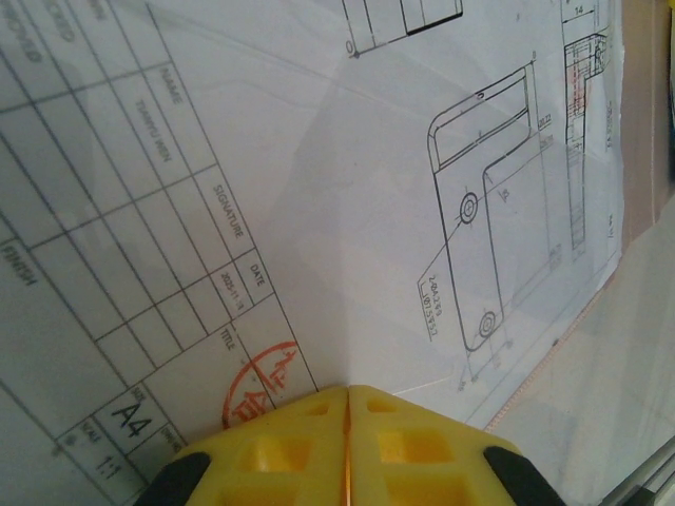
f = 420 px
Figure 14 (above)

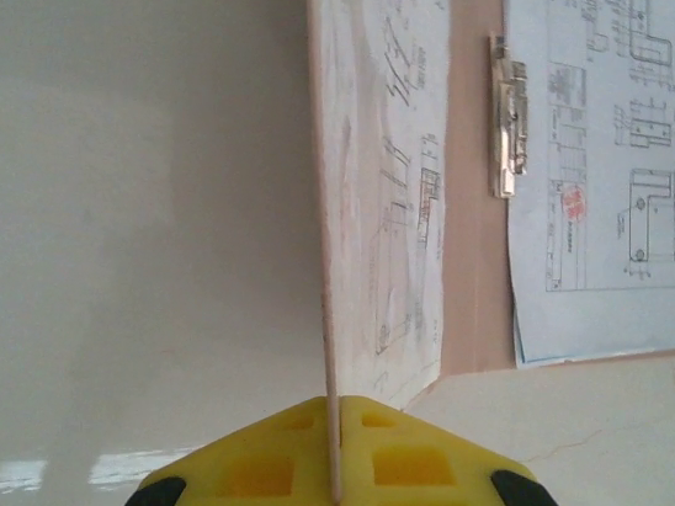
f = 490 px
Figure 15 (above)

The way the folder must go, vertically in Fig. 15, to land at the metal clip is up.
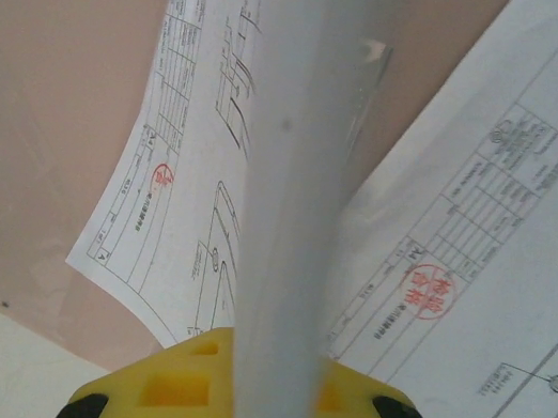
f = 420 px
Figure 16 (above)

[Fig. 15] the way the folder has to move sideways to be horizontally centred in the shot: left.
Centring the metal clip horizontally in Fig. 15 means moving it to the left.
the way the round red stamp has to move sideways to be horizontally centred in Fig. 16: left.
